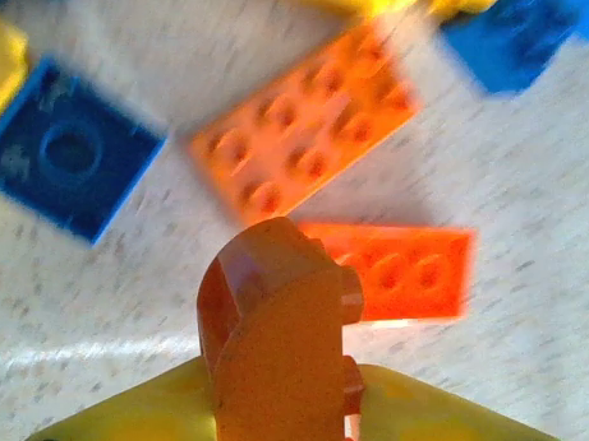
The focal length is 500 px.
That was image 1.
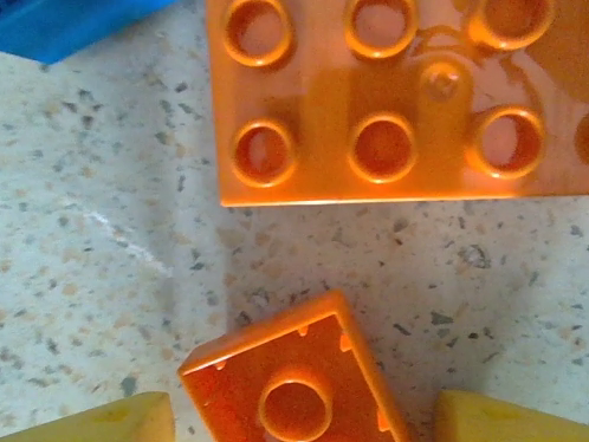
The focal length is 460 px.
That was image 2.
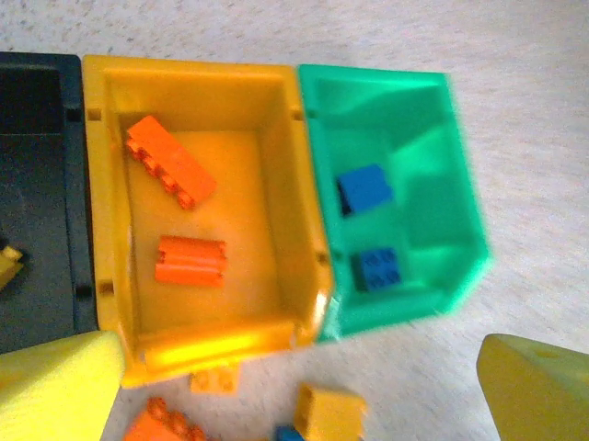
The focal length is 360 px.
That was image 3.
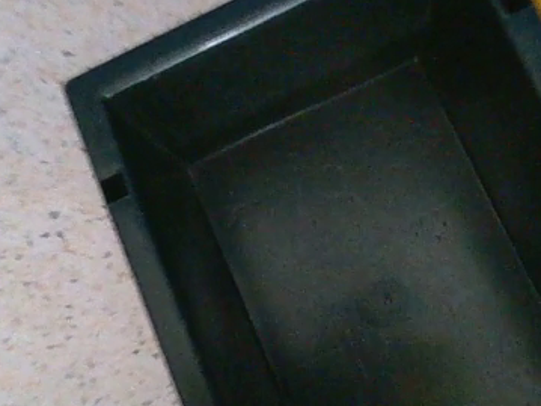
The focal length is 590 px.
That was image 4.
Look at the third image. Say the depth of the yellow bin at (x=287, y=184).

Approximately 0.232 m.

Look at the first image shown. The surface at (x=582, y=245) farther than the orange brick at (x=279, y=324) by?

Approximately 0.146 m.

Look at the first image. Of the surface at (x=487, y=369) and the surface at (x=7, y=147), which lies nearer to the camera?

The surface at (x=7, y=147).

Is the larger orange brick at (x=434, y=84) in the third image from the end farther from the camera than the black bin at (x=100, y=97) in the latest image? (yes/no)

No.

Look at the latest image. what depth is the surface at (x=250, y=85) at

Approximately 0.191 m.

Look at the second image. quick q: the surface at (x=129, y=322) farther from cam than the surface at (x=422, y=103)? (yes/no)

Yes.

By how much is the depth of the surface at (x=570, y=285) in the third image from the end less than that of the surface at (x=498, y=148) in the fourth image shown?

0.103 m.

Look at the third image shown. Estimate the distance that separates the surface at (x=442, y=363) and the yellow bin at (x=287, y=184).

Approximately 0.213 m.

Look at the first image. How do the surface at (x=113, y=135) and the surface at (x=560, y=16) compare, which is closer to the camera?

The surface at (x=113, y=135).

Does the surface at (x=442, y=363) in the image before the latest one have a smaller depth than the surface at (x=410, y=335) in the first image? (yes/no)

No.

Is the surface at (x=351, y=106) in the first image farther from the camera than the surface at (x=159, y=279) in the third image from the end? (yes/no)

Yes.

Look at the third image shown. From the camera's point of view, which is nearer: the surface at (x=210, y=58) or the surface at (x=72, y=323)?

The surface at (x=72, y=323).

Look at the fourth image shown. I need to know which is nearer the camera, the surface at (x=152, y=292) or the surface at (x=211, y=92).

The surface at (x=152, y=292).

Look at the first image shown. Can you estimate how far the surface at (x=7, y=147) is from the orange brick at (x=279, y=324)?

Approximately 0.078 m.

